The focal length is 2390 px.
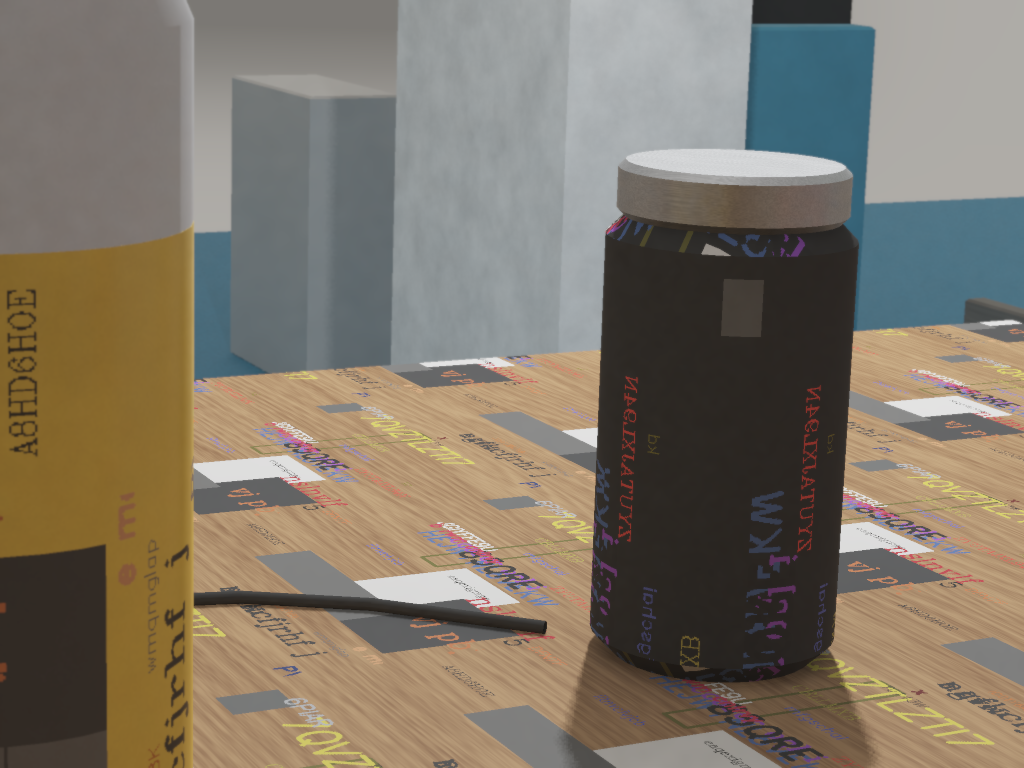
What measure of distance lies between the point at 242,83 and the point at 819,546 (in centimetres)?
351.1

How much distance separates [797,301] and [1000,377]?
449 millimetres

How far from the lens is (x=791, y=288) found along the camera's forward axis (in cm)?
61.7

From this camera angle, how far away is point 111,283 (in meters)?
0.40

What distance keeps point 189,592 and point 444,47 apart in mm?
2185

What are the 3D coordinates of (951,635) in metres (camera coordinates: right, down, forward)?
(0.127, 0.073, 0.690)

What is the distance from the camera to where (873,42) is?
2.87m

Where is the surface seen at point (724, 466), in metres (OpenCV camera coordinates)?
(0.056, 0.022, 0.625)

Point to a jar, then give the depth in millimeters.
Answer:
(723,412), 622 millimeters

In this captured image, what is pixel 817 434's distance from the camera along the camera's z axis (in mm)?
632

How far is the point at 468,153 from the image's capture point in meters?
2.55

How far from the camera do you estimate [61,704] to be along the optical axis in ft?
1.34

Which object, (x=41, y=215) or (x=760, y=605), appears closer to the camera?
(x=41, y=215)

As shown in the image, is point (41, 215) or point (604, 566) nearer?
point (41, 215)

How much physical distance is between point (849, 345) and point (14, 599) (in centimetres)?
29.9

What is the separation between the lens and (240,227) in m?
4.12

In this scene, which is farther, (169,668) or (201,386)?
(201,386)

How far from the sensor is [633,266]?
2.058 ft
